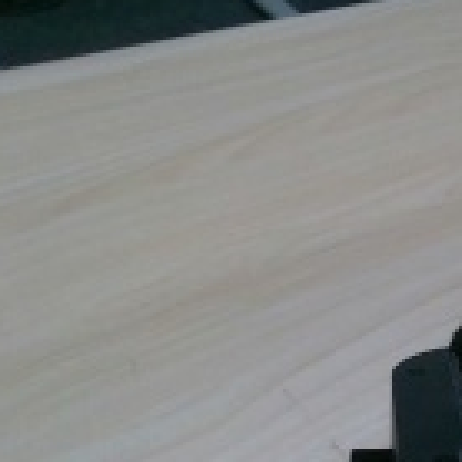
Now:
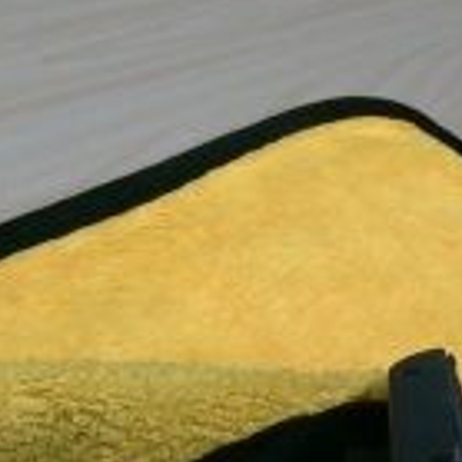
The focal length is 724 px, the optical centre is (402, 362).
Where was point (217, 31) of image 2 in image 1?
out of view
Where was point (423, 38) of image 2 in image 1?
out of view
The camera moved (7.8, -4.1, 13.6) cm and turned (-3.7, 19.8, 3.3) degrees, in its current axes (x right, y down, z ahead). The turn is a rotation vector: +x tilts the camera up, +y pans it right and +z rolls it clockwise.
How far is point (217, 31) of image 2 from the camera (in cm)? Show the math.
In image 1: out of view, so can't triangulate
Depth: about 30.1 cm
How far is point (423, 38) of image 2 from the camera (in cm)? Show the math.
In image 1: out of view, so can't triangulate
Depth: about 37.0 cm
